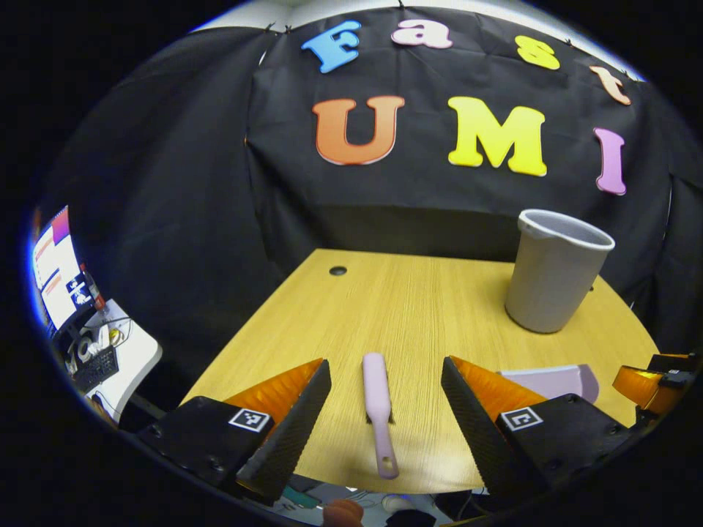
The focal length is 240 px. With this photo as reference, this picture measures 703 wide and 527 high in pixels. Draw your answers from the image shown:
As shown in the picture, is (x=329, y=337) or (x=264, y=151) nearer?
(x=329, y=337)

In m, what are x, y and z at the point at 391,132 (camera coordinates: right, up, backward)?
(0.098, 0.435, -0.568)

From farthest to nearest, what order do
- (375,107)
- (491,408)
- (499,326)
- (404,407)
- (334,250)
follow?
(334,250) > (375,107) > (499,326) > (404,407) > (491,408)

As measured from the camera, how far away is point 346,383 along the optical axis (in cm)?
32.4

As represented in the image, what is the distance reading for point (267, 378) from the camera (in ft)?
1.12

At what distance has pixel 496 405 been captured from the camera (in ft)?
0.23

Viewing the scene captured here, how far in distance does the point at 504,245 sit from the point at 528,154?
1.158 ft

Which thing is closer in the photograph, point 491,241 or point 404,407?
point 404,407

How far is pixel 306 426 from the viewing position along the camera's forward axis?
0.09 m

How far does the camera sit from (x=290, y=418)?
7.8 cm

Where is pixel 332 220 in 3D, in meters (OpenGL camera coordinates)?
(-0.067, 0.159, -0.750)

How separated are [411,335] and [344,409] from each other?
7.85 inches

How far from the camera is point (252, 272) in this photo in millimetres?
752

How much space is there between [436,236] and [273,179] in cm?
57.5

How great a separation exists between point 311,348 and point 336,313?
0.11 m

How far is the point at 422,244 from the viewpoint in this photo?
707 millimetres

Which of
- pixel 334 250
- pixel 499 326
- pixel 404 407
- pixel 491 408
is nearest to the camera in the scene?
pixel 491 408

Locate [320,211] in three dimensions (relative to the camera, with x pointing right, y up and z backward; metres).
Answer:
(-0.107, 0.192, -0.748)

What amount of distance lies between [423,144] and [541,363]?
680mm

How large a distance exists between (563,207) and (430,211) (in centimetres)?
47.3

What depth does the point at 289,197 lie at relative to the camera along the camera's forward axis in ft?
2.47

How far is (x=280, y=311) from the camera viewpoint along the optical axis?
505 millimetres
